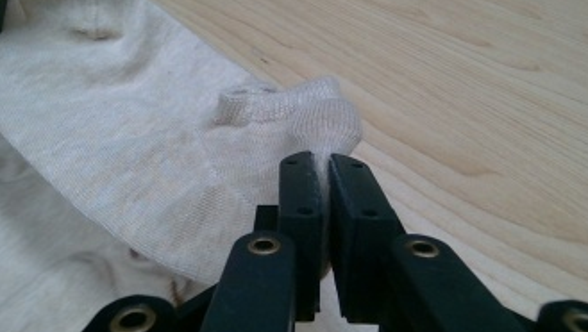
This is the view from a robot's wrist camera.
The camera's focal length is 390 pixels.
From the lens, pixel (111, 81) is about 15 centimeters away.
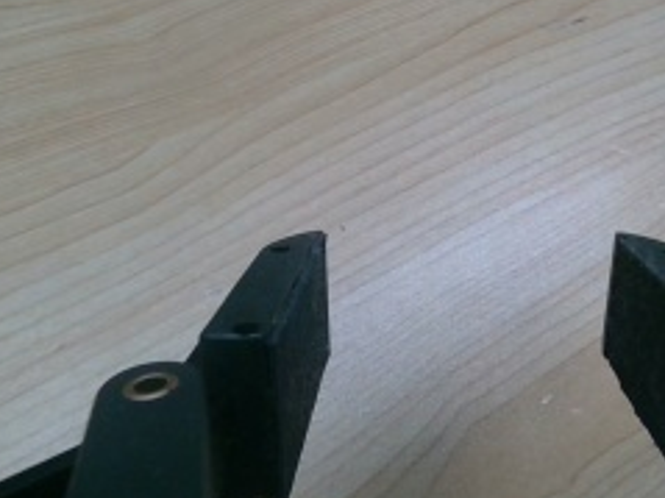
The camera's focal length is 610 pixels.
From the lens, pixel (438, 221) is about 17 centimeters away.
